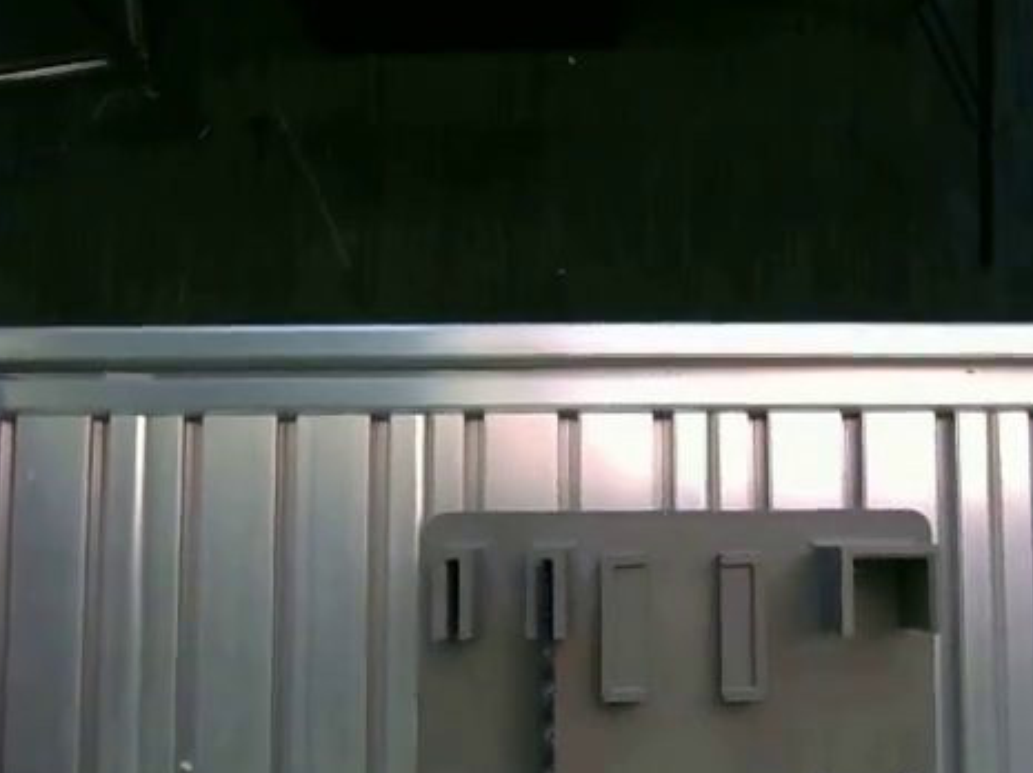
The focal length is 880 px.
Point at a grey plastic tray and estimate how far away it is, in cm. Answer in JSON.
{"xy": [736, 658], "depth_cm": 34.8}
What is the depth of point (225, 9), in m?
1.218
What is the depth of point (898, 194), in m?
1.216
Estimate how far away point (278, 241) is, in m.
1.199
